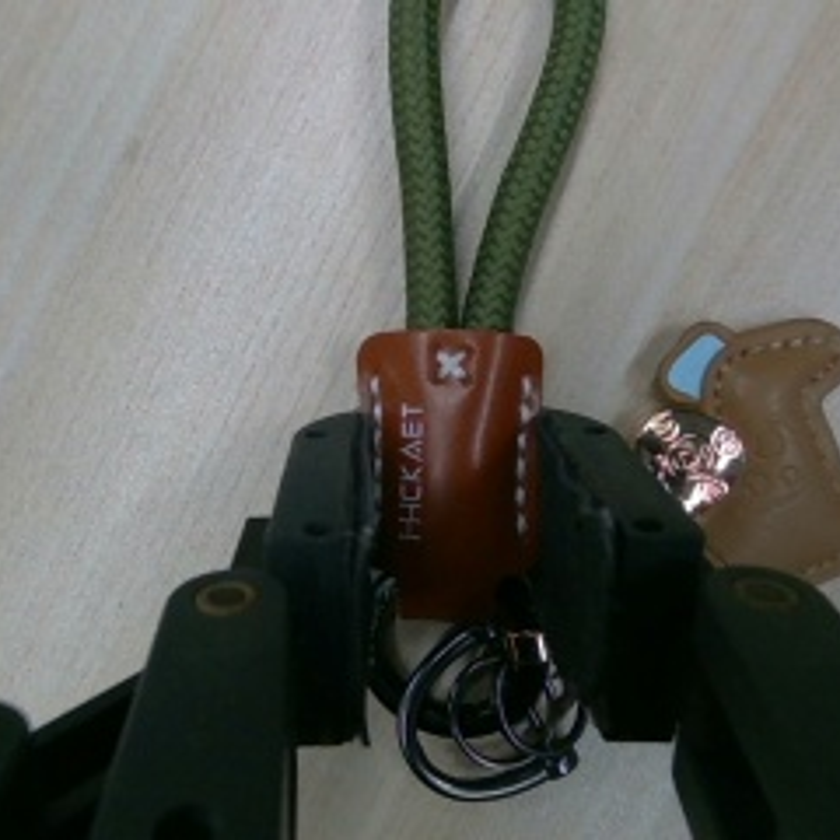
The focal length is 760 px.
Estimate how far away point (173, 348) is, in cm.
11.5
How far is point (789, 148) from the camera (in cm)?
11.0
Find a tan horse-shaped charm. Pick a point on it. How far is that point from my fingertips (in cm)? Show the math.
Where the fingertips would meet: pixel (453, 470), depth ≈ 11.4 cm
Tan horse-shaped charm: pixel (775, 456), depth ≈ 10.8 cm
Forward = object depth - fingertip depth = 10.8 - 11.4 = -0.6 cm
Right of the fingertips ≈ 4.6 cm
Down from the fingertips ≈ -0.2 cm
Straight-line distance = √(forward² + right² + down²) = √((-0.6)² + 4.6² + (-0.2)²) = 4.6 cm
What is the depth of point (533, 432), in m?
0.09
